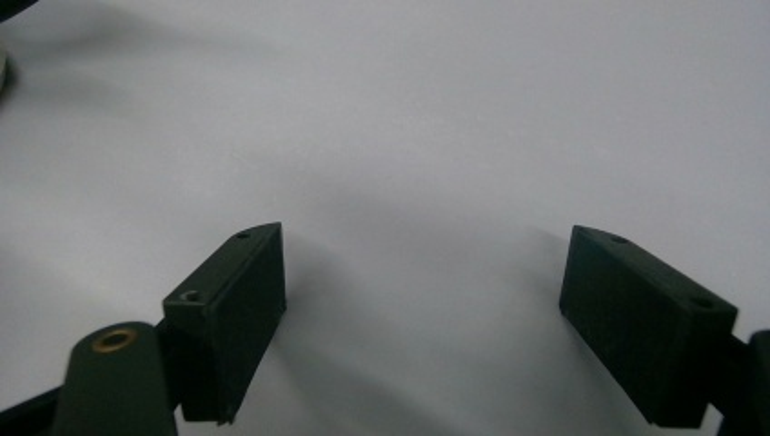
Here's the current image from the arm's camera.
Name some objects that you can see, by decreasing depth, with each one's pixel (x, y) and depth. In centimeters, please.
black object: [669, 342]; 7.1 cm
black object: [217, 327]; 7.0 cm

